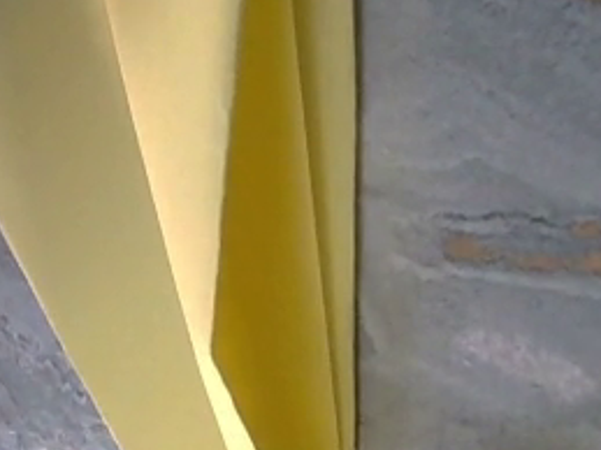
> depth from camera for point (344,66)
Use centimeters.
Approximately 8.0 cm.
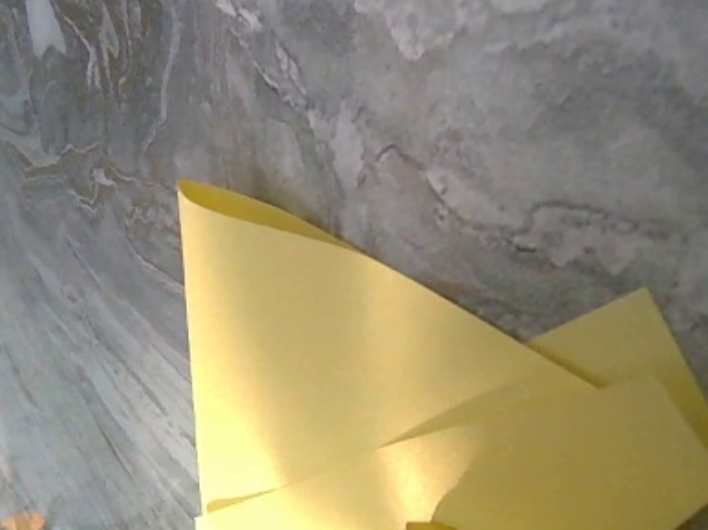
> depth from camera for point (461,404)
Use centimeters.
Approximately 7.9 cm.
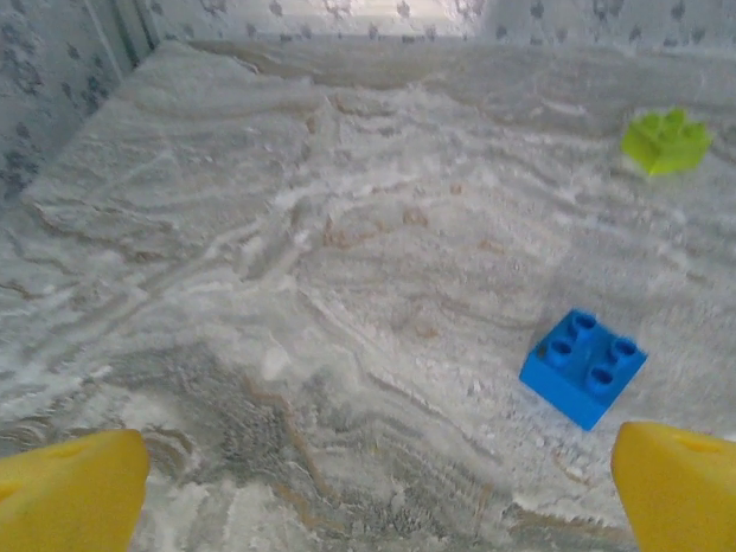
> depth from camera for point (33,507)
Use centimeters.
Approximately 6.5 cm.
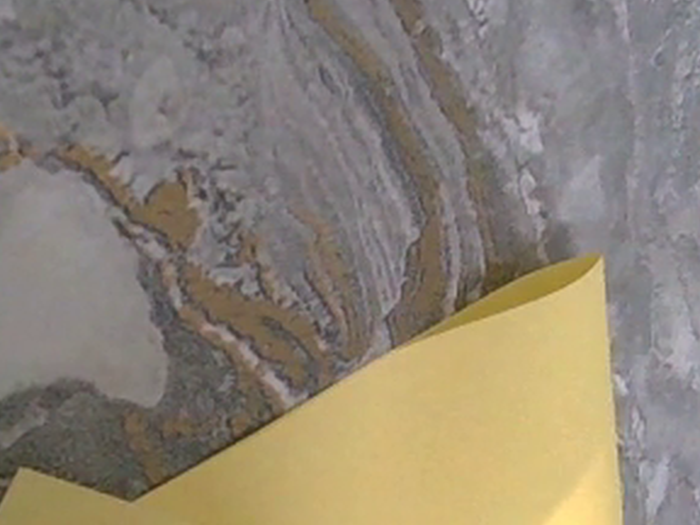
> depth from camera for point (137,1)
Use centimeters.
Approximately 6.9 cm.
